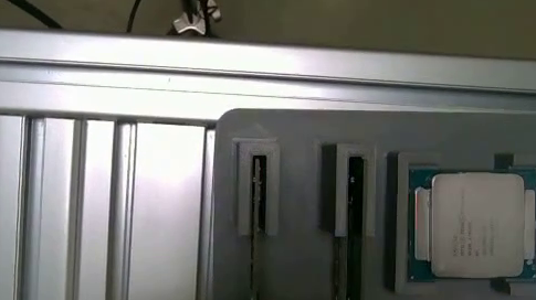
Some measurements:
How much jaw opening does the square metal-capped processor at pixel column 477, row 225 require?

Approximately 4 cm.

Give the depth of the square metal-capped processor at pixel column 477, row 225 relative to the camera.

Approximately 17 cm.

